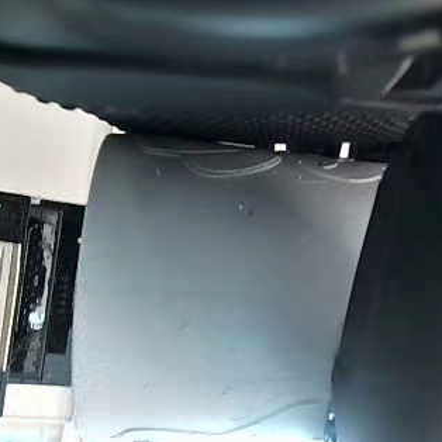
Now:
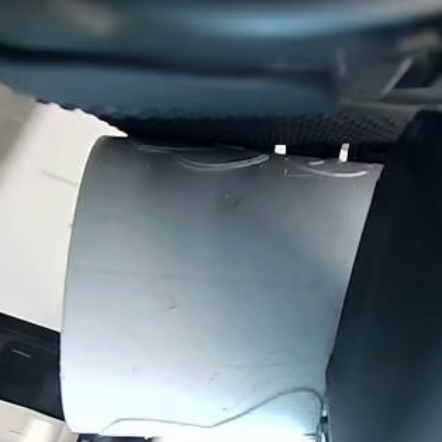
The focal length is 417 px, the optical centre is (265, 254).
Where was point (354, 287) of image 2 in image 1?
on the gripper
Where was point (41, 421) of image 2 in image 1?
out of view
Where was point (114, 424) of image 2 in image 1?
on the gripper
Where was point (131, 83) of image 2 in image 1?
on the gripper
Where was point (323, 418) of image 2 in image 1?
on the gripper
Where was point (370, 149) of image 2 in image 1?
on the gripper
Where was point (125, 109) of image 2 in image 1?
on the gripper
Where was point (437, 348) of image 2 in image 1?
on the gripper
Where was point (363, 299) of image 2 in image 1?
on the gripper
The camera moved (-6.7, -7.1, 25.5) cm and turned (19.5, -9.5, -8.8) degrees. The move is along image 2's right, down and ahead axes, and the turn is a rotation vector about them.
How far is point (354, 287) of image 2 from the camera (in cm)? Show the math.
Match in image 1: it moves with the camera, so can't triangulate
Estimated depth ≈ 6.4 cm
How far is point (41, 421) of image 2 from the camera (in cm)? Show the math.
Match in image 1: out of view, so can't triangulate
Estimated depth ≈ 76.3 cm
